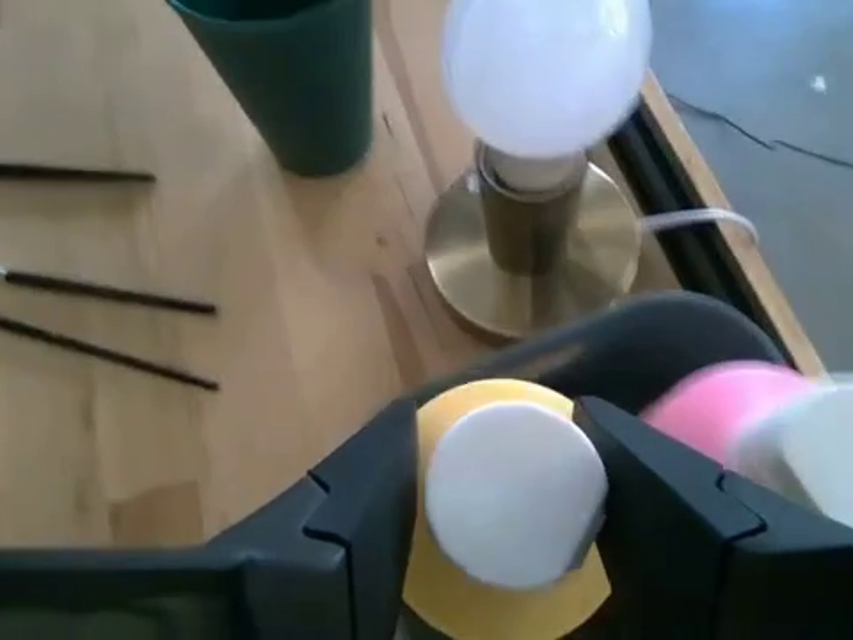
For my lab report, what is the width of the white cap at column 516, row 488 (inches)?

Around 1.0 in across.

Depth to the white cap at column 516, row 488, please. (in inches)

About 3.2 in from the camera.

